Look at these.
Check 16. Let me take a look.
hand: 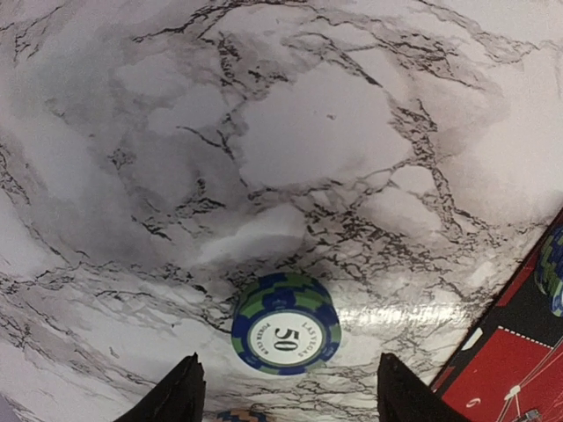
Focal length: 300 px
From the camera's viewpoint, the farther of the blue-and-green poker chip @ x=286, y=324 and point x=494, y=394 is point x=494, y=394.
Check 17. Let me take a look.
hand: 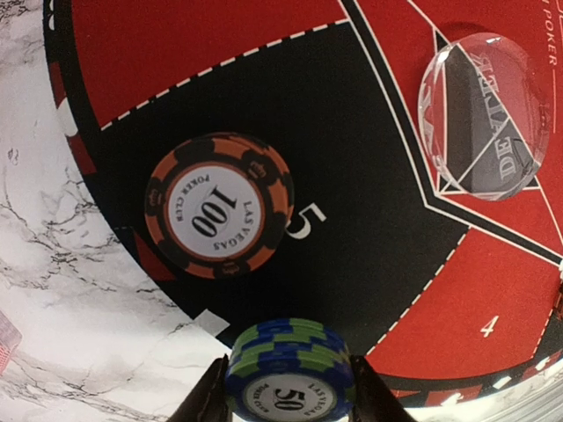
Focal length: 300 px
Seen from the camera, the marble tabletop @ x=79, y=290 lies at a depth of 105 mm.
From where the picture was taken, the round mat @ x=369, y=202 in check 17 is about 97 mm away.
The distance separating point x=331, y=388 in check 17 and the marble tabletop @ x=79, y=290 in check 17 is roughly 109 mm.
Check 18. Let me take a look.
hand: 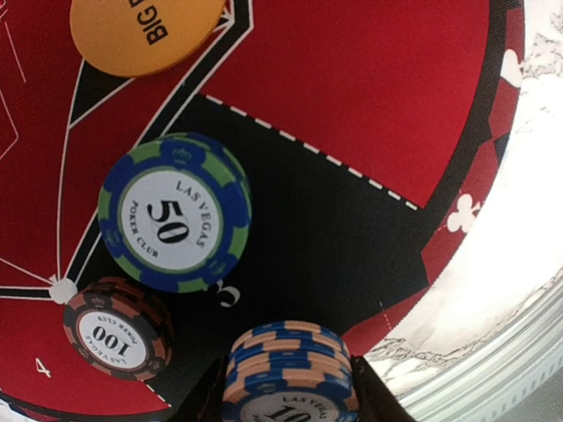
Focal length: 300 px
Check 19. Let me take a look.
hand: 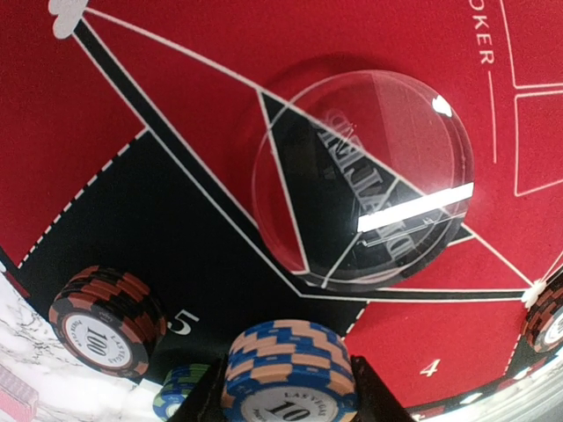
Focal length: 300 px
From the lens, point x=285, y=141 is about 71 mm away.
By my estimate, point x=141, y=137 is 71 mm from the camera.
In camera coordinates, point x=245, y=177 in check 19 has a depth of 78 mm.
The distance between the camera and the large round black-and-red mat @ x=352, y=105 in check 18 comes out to 80 mm.
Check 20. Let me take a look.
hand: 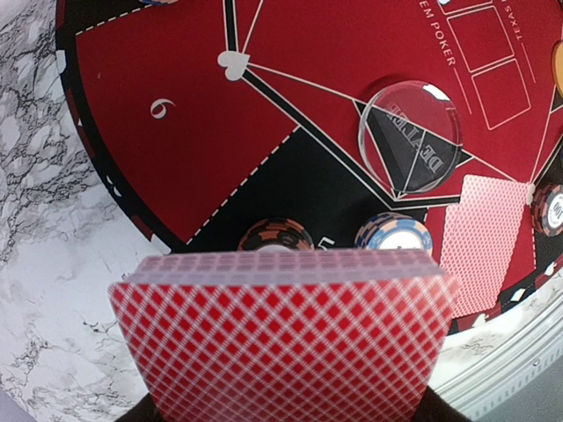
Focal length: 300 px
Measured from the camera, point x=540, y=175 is 160 mm away.
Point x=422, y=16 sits 128 mm from the camera.
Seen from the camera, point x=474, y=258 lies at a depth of 174 mm.
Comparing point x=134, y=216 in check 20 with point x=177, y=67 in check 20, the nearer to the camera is point x=177, y=67 in check 20.
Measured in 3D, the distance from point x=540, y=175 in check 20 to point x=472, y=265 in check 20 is 86 mm.
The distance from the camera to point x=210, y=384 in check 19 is 73 mm.
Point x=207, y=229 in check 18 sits 70 mm from the camera.
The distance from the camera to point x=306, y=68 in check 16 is 86 mm.
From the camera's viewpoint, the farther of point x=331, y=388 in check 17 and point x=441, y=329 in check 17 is point x=441, y=329 in check 17.
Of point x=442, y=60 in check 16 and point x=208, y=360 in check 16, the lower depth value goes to point x=442, y=60 in check 16.
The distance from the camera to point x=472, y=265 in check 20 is 176 mm.
